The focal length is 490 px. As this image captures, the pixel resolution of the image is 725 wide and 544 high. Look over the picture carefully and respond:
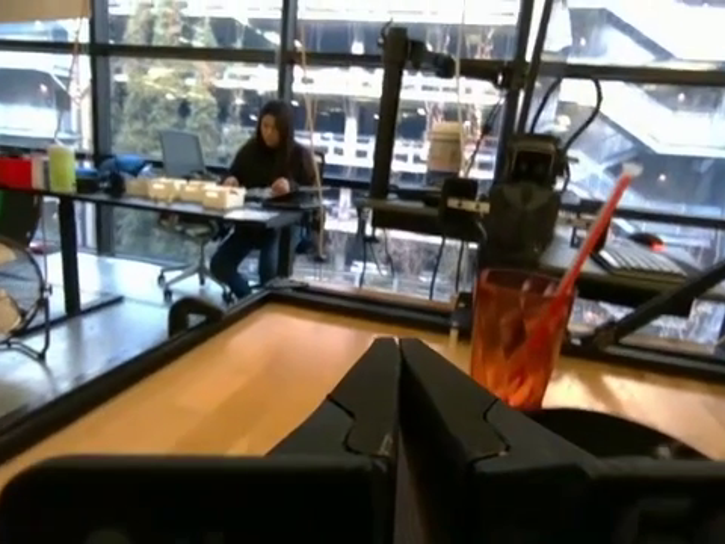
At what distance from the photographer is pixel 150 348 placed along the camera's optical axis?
567 millimetres

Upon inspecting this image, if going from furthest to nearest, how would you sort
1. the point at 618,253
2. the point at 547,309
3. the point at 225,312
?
the point at 618,253 → the point at 225,312 → the point at 547,309

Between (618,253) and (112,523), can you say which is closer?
(112,523)

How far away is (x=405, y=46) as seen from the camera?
1162 millimetres

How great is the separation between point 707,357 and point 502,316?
50.6 cm

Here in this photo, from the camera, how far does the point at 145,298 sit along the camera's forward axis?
3.28 m

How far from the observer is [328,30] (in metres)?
3.43

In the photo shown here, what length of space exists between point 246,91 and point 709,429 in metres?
3.62

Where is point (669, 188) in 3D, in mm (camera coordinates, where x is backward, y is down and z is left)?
(-3103, -526, -1929)

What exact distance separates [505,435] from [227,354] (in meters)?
0.59

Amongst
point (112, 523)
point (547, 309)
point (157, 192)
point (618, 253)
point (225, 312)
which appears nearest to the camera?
point (112, 523)

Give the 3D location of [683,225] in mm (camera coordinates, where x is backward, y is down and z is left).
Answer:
(-3113, -290, -2022)

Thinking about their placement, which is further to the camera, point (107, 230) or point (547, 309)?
point (107, 230)

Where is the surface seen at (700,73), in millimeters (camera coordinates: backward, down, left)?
(-2956, -1187, -2015)

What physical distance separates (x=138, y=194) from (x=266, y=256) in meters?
0.72

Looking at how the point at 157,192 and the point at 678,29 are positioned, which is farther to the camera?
the point at 678,29

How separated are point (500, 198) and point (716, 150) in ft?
10.60

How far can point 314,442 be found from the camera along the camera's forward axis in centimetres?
6.3

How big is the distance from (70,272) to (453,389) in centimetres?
329.8

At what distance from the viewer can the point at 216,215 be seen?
2190 mm

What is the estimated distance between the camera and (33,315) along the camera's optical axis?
2449 millimetres

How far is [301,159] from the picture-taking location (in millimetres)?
2884

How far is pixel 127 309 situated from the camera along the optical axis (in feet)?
10.18
